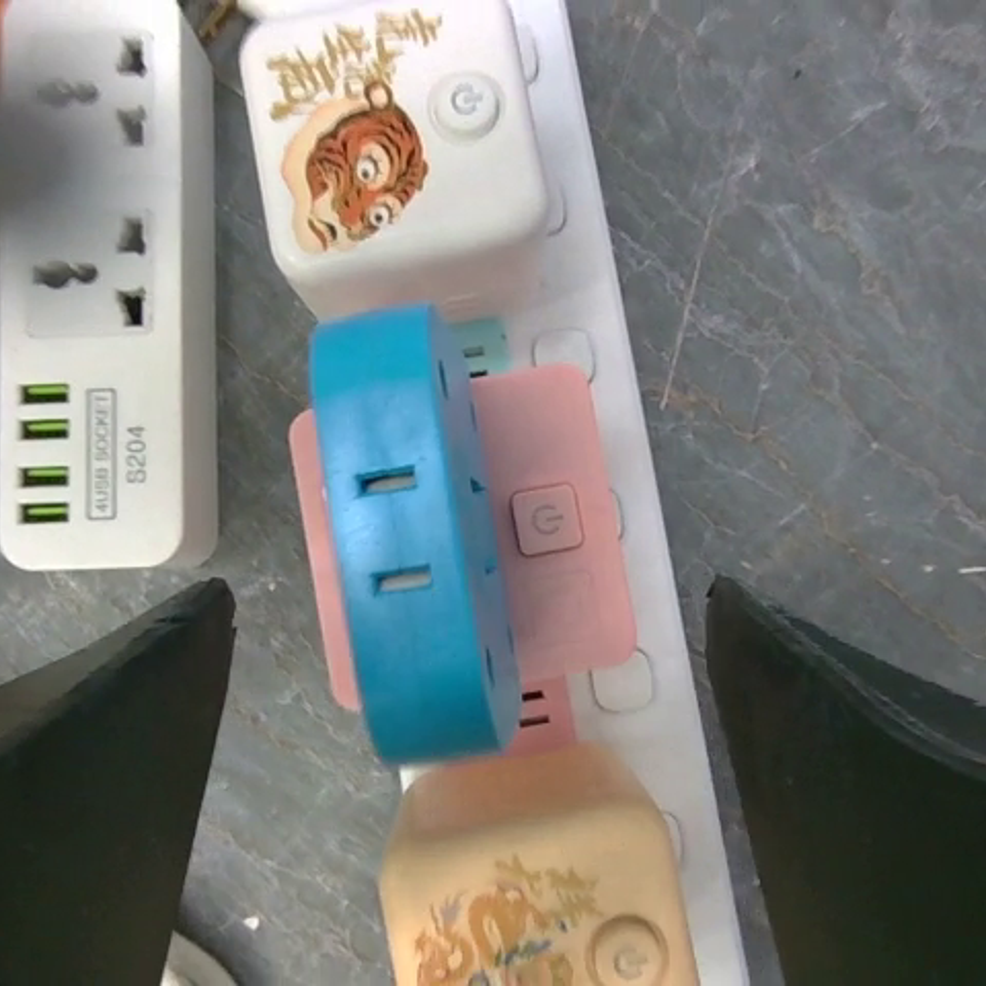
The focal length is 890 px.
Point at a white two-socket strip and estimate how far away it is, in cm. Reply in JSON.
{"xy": [103, 288], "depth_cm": 23.2}
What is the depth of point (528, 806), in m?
0.17
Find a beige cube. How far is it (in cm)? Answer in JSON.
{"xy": [535, 886], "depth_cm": 16.4}
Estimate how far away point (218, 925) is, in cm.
25.0
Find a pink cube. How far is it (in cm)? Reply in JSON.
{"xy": [565, 539], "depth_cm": 16.8}
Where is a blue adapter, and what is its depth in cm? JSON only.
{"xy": [403, 535], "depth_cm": 11.1}
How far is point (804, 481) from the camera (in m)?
0.26
